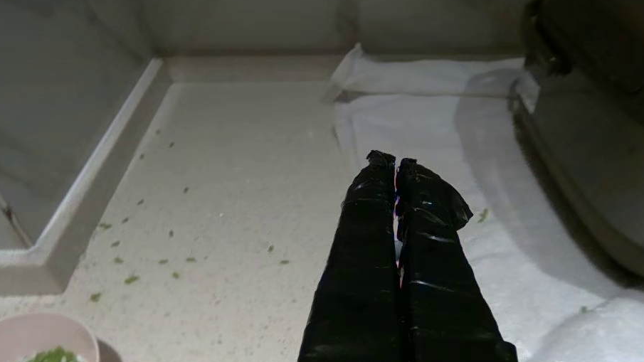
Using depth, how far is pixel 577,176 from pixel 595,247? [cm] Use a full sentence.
Measured in 3D, the distance from pixel 577,176 to pixel 595,247 is 7.8 cm.
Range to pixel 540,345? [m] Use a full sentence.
In this image, the depth of pixel 540,345 is roughly 0.350 m.
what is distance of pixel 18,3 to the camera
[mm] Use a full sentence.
The estimated depth of pixel 18,3 from the camera is 416 mm.
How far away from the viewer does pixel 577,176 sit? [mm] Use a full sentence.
The distance from the camera to pixel 577,176 is 409 mm.
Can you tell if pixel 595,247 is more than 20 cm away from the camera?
yep
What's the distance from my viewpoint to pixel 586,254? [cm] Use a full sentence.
Measured from the camera, pixel 586,254 is 42.1 cm away.
